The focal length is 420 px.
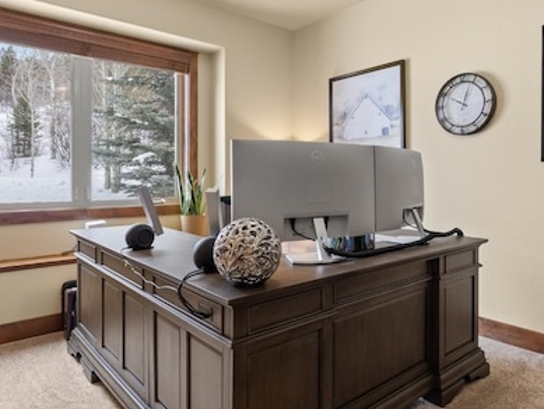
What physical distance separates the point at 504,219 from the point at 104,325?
8.52ft

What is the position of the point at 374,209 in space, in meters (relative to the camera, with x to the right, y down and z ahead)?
(0.48, 0.02, 1.91)

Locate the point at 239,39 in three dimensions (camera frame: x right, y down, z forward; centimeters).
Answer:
(-31, -166, 419)

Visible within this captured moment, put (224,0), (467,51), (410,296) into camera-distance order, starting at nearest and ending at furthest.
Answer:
(410,296) → (467,51) → (224,0)

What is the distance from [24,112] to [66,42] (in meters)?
0.65

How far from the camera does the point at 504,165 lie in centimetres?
278

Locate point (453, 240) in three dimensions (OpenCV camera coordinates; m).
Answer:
(1.04, 0.20, 2.32)

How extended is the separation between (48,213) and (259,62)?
2.40 m

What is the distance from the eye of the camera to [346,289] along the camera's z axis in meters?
1.70

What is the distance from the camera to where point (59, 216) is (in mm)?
3561

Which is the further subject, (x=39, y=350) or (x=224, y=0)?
(x=224, y=0)

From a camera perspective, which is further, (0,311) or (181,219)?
(181,219)

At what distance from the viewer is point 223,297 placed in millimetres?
1337

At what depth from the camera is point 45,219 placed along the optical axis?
349 centimetres

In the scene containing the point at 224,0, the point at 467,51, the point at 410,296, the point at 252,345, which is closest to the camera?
the point at 252,345

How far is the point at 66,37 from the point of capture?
349 cm

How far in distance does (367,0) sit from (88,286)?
3200mm

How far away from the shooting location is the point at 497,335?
2899mm

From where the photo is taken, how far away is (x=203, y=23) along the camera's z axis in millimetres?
3908

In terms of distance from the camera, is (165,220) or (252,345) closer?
(252,345)

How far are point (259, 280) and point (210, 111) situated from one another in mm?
3243

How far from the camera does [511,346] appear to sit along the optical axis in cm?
279

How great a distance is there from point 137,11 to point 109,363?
269cm
